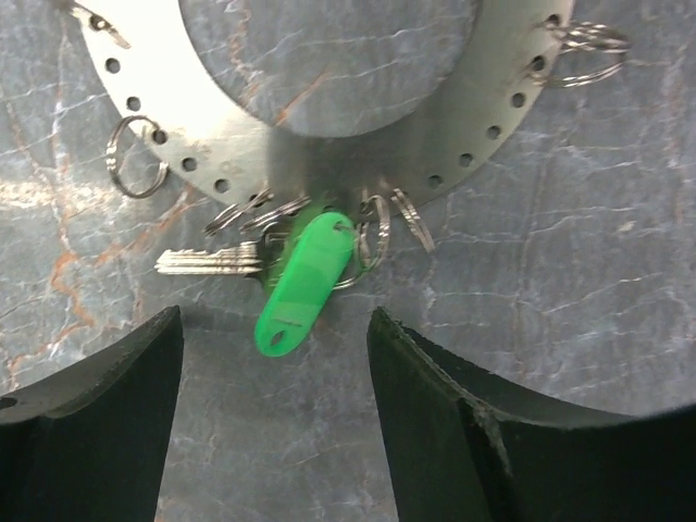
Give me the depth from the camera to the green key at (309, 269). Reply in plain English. The estimated depth of the green key at (309, 269) from the camera is 13.8 centimetres.
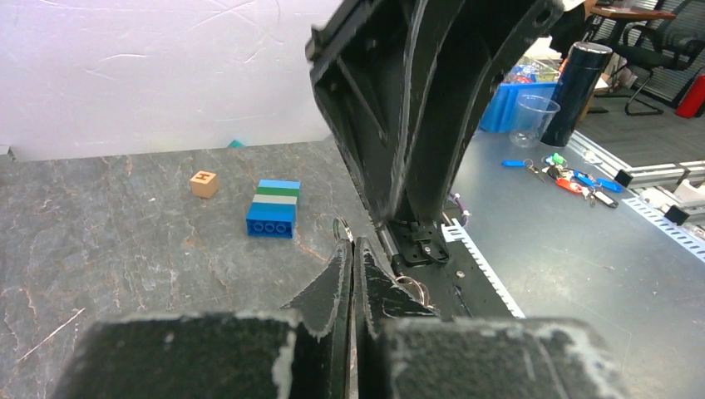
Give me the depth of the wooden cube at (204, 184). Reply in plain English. The estimated depth of the wooden cube at (204, 184) from the camera is 56.0 centimetres.
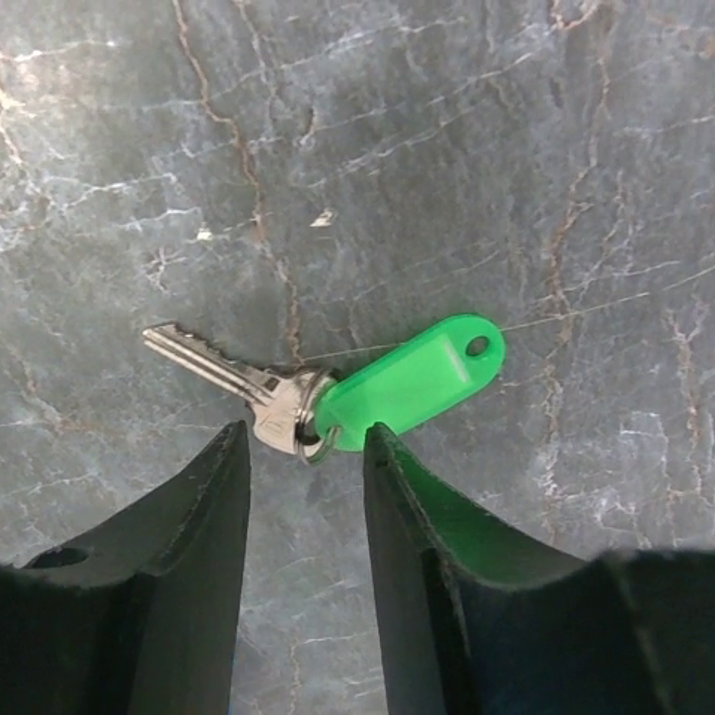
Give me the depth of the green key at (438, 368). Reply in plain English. The estimated depth of the green key at (438, 368) from the camera is 14.8 centimetres.
